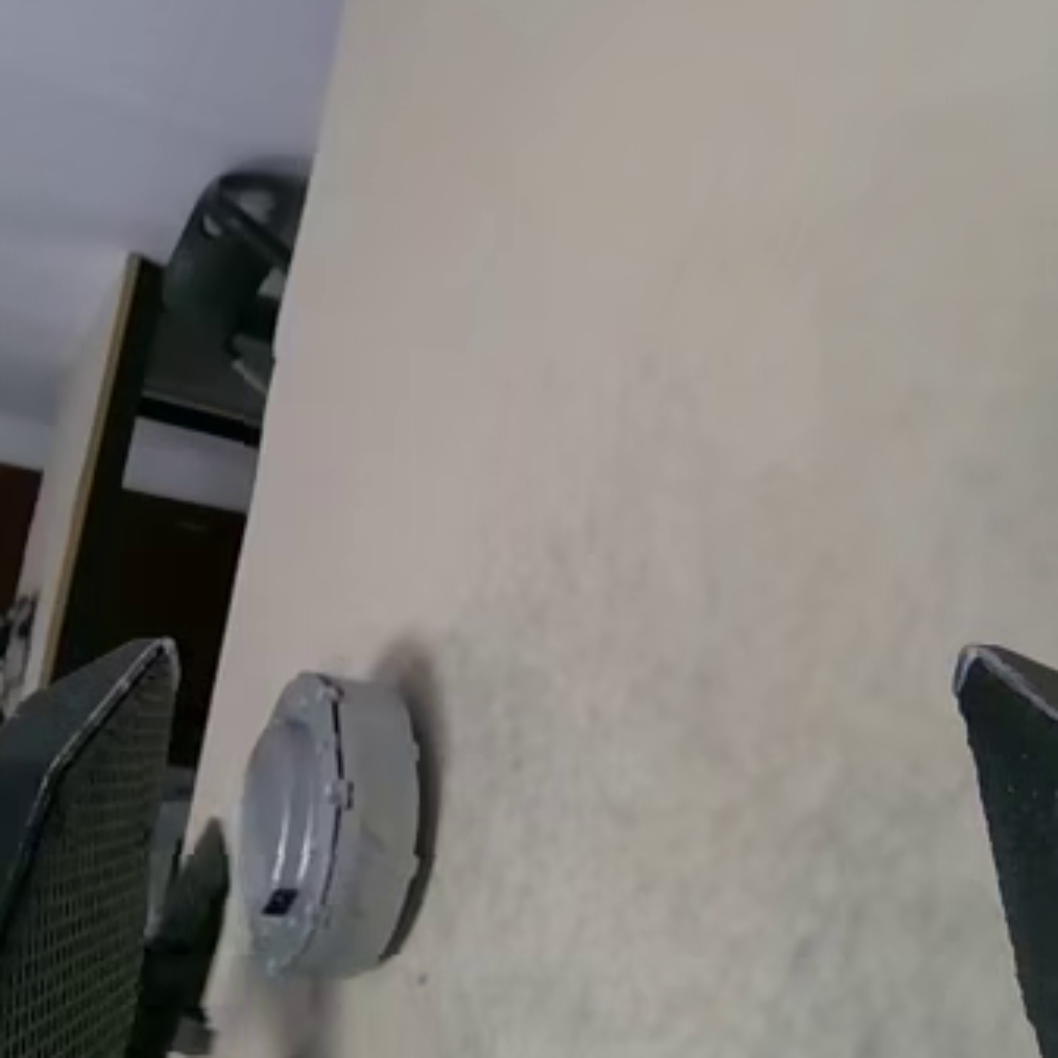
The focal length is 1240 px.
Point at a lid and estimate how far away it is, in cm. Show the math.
Position in the image: (330, 818)
Endpoints: (320, 978), (342, 678)
Size in the image = √((342 - 320)² + (978 - 678)²) = 301 px
Actual size ≈ 8.6 cm
Distance = focal length × actual size / size in the image = 1240 × 8.6 / 301 = 35.4 cm
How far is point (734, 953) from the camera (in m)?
0.204
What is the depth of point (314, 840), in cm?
34.5
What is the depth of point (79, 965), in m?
0.079
